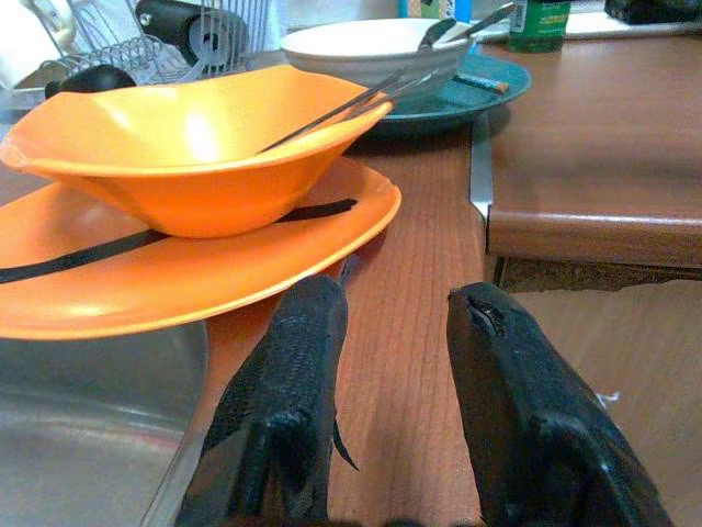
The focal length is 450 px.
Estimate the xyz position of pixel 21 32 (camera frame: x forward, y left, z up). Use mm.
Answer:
(416, 323, 220)

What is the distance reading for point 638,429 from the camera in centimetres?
39.6

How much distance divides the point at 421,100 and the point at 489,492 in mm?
316

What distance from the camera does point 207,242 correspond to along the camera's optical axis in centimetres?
21.7

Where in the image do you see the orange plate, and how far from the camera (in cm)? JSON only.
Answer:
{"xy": [165, 276], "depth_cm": 19.0}

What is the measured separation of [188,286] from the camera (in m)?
0.180

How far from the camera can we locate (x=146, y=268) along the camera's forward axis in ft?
0.647

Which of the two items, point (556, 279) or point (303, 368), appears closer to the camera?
point (303, 368)

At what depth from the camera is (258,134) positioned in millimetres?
283

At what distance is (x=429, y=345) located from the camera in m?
0.168

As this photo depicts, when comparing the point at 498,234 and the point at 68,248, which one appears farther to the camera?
the point at 498,234

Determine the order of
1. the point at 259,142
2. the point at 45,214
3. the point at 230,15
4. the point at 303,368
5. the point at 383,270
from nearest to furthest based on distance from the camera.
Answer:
the point at 303,368
the point at 383,270
the point at 45,214
the point at 259,142
the point at 230,15

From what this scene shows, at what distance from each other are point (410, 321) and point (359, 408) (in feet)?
0.150

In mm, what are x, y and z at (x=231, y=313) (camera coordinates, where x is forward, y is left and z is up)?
(187, 54, -21)

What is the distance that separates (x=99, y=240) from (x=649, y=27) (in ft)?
2.308

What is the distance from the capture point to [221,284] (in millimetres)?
179

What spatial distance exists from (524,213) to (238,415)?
228 millimetres

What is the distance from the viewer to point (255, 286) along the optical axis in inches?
6.81
